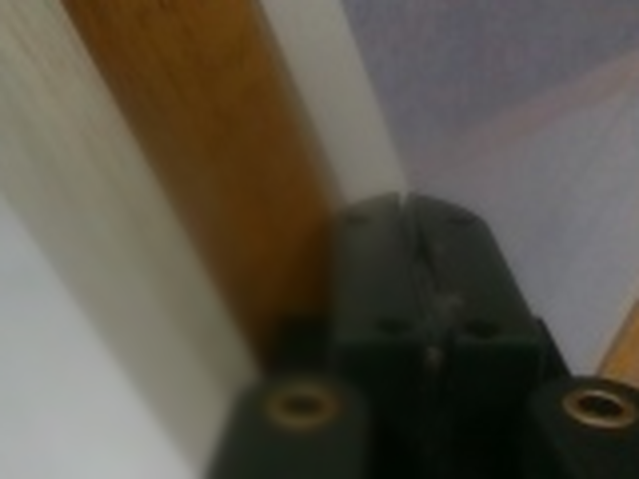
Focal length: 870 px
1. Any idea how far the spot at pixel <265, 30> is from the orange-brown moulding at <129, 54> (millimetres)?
18 millimeters
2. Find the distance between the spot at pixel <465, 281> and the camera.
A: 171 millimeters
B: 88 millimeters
B
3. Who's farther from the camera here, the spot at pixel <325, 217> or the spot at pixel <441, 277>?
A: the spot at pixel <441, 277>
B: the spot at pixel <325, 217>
B
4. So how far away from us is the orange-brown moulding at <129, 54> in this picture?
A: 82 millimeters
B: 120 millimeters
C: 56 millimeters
A
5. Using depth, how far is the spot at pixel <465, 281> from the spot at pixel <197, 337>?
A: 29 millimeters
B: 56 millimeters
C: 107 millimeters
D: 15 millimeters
A
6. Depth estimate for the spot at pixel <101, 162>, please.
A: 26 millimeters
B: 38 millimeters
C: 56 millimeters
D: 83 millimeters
D
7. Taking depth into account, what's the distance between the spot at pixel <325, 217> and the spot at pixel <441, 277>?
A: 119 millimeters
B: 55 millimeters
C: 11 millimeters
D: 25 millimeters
D
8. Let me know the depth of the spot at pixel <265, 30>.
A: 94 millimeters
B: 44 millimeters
A
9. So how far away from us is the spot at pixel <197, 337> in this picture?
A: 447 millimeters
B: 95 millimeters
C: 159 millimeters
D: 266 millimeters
B
